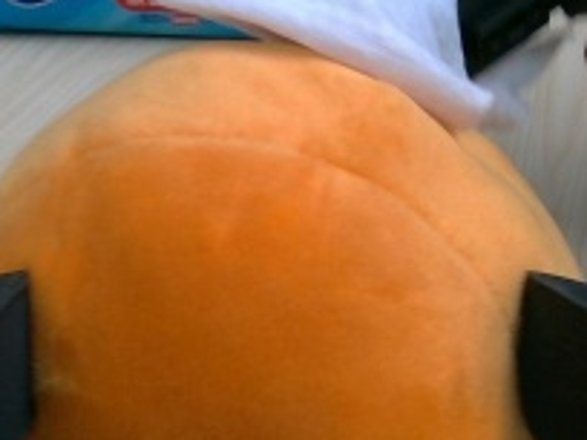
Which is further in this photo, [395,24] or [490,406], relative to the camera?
[395,24]

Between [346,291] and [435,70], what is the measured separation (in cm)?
5.7

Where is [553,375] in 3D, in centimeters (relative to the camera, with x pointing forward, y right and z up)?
(8.7, 3.5, -2.1)

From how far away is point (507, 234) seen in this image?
9.8 cm

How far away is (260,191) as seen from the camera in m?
0.084

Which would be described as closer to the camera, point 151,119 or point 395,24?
point 151,119

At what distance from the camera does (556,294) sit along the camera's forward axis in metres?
0.088

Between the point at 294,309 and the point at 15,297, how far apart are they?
0.037m

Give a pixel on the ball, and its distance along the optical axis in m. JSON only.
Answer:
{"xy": [271, 352], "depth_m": 0.081}

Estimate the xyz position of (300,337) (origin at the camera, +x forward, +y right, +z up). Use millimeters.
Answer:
(81, 1, -15)

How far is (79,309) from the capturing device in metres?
0.084

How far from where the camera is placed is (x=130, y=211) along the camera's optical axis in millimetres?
84

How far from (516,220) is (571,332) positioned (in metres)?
0.022

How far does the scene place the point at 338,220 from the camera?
8.5cm

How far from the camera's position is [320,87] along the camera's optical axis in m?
0.094

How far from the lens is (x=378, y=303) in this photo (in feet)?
0.274

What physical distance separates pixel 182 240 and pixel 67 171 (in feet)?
0.071
